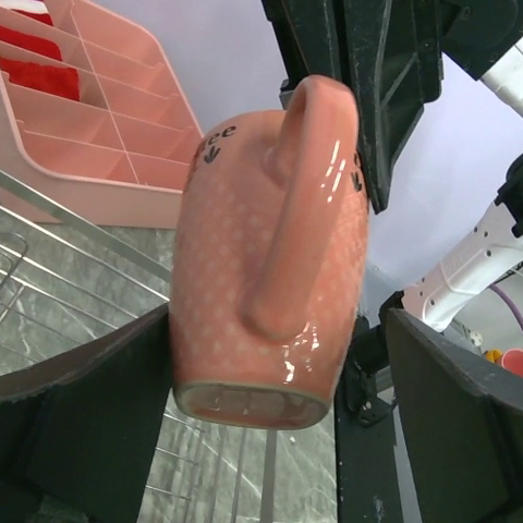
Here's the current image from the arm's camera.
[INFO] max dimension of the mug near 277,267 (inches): 3.8
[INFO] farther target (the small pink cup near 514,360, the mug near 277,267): small pink cup
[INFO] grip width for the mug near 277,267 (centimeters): 5.5
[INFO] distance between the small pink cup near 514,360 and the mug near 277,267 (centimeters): 95.9
